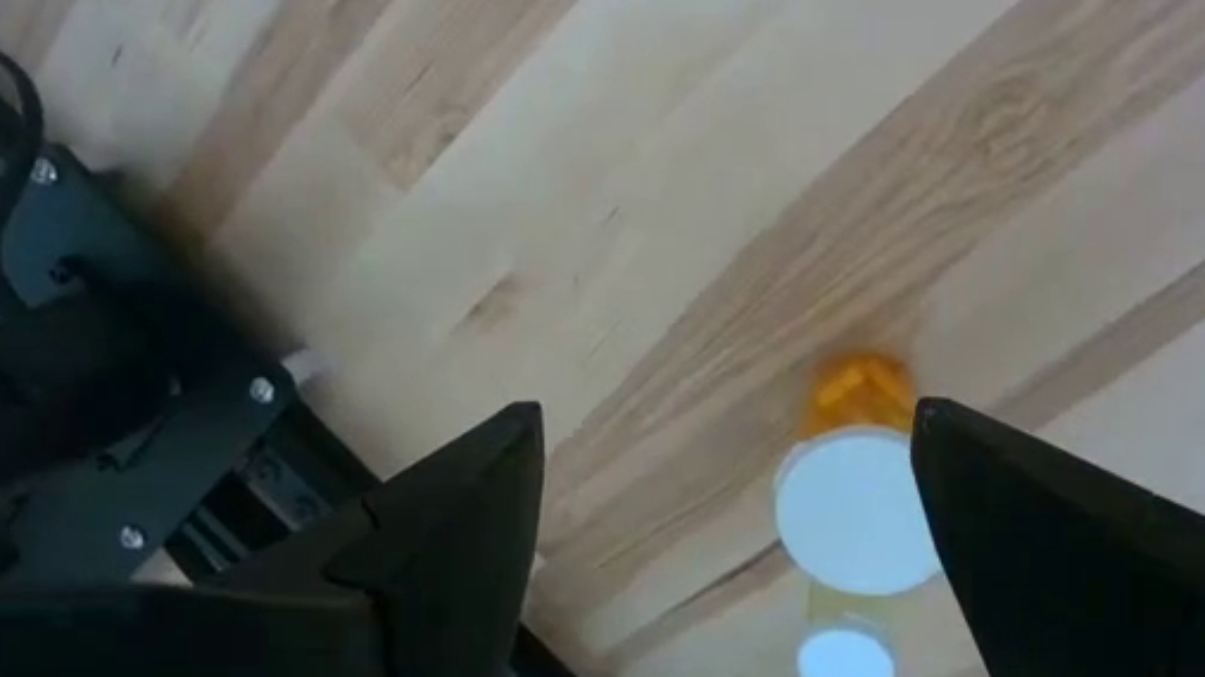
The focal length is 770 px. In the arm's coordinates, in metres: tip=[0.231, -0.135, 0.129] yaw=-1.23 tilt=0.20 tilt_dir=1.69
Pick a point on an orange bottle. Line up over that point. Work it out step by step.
Orange bottle: at (856, 490)
Where the gripper would land: (776, 231)
Error right in the image ~ 0.025 m
Error up in the image ~ -0.049 m
Image right, in the arm's axes = (cos(yaw), sin(yaw)) = (cos(-1.23), sin(-1.23)) = (0.334, -0.942)
Image up, in the arm's axes = (-sin(yaw), cos(yaw)) = (0.942, 0.334)
Move = error right * image right + error up * image up = 0.025 * (0.334, -0.942) + (-0.049) * (0.942, 0.334) = (-0.038, -0.040) m
Target = tip + move = (0.231, -0.135) + (-0.038, -0.040) = (0.193, -0.175) m
Distance to move = sqrt((-0.038)**2 + (-0.040)**2) = 0.055 m
Lined up to begin with (within 0.02 m)? 0.055 >= 0.02, so no
